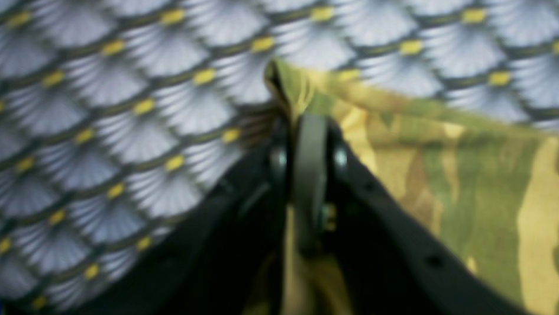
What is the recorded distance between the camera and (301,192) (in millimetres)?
103

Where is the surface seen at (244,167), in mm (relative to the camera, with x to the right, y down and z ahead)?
(-10, 3, 97)

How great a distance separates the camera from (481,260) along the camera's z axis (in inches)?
5.10

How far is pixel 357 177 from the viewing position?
8.9 centimetres

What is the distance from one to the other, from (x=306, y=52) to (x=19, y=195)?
13.8cm

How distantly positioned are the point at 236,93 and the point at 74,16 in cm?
7.5

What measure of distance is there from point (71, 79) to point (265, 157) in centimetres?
9.8

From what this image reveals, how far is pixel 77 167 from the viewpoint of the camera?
143 mm

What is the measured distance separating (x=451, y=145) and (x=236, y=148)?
0.088 metres

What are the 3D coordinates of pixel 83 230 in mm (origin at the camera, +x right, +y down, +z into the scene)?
(-85, 32, 145)

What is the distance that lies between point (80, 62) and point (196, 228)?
4.24 inches

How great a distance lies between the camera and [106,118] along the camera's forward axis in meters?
0.141

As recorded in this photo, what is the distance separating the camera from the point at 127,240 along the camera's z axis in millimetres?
144

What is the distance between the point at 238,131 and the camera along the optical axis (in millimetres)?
137

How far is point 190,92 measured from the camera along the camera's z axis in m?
0.138

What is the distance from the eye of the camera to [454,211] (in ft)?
0.423

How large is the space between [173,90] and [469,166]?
0.416 ft

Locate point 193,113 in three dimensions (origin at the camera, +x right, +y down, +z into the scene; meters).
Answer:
(-0.036, -0.018, 0.138)
